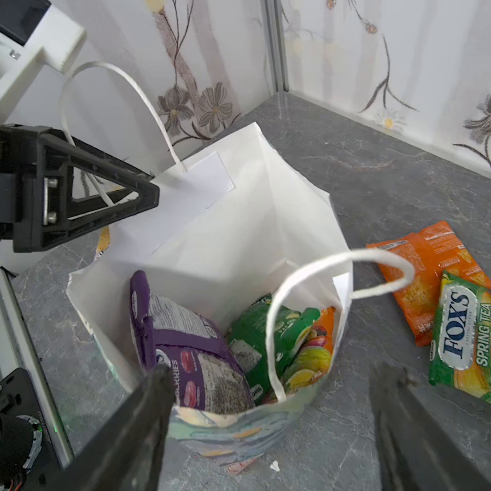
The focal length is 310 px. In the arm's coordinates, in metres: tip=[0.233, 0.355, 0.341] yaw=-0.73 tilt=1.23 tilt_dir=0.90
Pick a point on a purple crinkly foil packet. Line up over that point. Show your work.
Purple crinkly foil packet: pixel (178, 340)
Going straight down, the gripper lands at: (316, 482)
Offset right in the picture: about -0.094 m
Offset up in the picture: about 0.071 m
Picture right, in the arm's axes = (cos(yaw), sin(yaw)) = (cos(-0.73), sin(-0.73)) = (0.745, -0.667)
Picture up, in the arm's axes = (-sin(yaw), cos(yaw)) = (0.667, 0.745)
Move = offset right * picture right + offset up * picture up = -0.094 * (0.745, -0.667) + 0.071 * (0.667, 0.745) = (-0.023, 0.116) m
New position = tip + move = (0.233, 0.355) + (-0.023, 0.116) = (0.210, 0.471) m
Distance to move = sqrt((-0.023)^2 + 0.116^2) = 0.118 m
Lined up before moving (within 0.02 m)? 0.118 >= 0.02, so no
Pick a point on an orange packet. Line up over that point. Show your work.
Orange packet: pixel (435, 252)
Going straight down, the gripper lands at: (316, 482)
Offset right in the picture: about 0.195 m
Offset up in the picture: about 0.228 m
Picture right, in the arm's axes = (cos(yaw), sin(yaw)) = (cos(-0.73), sin(-0.73)) = (0.745, -0.667)
Picture up, in the arm's axes = (-sin(yaw), cos(yaw)) = (0.667, 0.745)
Move = offset right * picture right + offset up * picture up = 0.195 * (0.745, -0.667) + 0.228 * (0.667, 0.745) = (0.297, 0.040) m
New position = tip + move = (0.233, 0.355) + (0.297, 0.040) = (0.530, 0.395) m
Distance to move = sqrt(0.297^2 + 0.040^2) = 0.300 m
Lined up before moving (within 0.02 m)? 0.300 >= 0.02, so no
